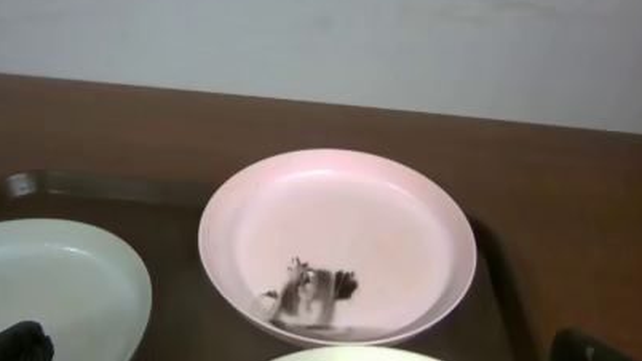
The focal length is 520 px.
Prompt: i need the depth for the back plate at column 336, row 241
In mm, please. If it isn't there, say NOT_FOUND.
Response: 379

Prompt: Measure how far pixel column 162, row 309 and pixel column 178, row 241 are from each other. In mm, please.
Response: 69

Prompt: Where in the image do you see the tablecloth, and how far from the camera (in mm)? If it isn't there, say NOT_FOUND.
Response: NOT_FOUND

